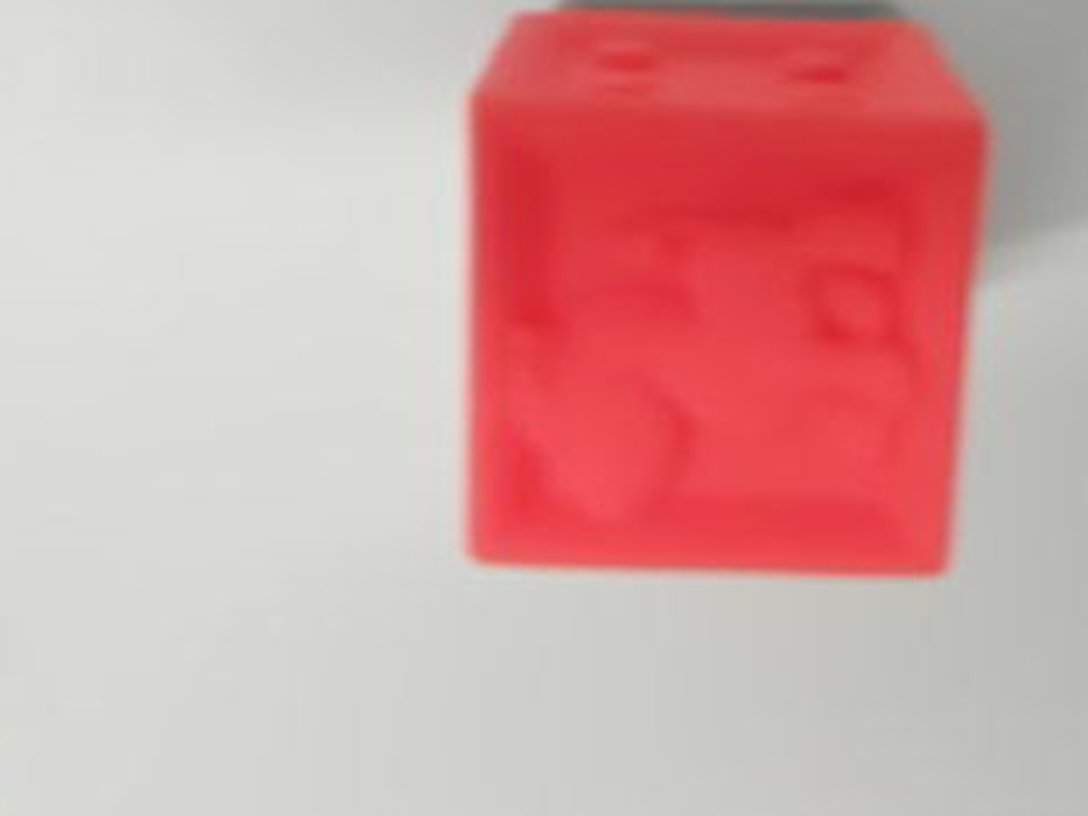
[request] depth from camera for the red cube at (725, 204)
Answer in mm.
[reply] 189mm
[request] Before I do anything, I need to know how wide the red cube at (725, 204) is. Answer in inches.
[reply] 2.1in
